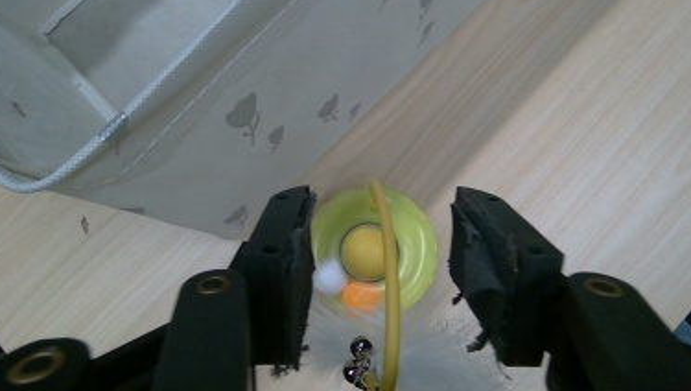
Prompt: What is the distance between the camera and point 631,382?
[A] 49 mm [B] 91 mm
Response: A

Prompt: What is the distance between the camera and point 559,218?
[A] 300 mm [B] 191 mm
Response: A

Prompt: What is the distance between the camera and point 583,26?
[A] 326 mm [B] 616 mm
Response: A

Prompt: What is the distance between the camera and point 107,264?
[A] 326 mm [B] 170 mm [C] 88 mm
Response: A

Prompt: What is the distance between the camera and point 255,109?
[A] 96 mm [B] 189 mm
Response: B

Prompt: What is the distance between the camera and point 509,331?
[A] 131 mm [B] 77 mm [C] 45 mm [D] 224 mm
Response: B

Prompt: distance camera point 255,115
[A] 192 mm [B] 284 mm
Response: A

